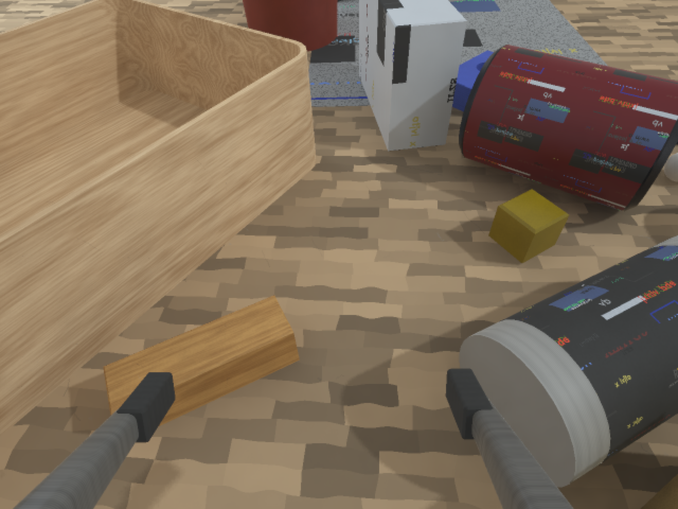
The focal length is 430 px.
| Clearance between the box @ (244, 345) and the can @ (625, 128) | 16.1 cm |
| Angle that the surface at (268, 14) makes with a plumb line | 2 deg |
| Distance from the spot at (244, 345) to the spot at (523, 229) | 15.6 cm |
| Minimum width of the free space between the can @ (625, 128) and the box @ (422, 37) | 1.8 cm |
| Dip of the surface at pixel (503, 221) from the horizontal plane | 90 deg |
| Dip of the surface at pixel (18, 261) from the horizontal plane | 90 deg |
